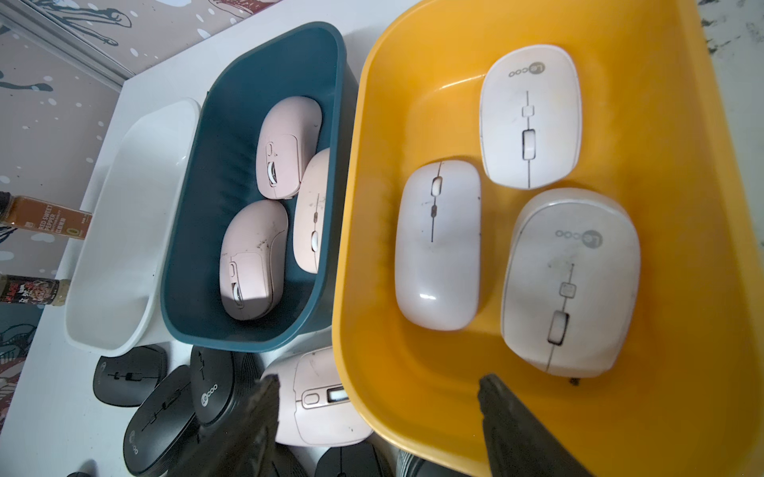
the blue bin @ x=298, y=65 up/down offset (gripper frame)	109 mm up
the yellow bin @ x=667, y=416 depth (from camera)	109 mm
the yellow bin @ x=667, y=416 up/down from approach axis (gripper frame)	23 mm down
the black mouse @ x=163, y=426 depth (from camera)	239 mm
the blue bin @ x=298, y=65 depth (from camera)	251 mm
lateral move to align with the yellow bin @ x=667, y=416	117 mm to the right
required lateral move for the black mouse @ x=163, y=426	Left
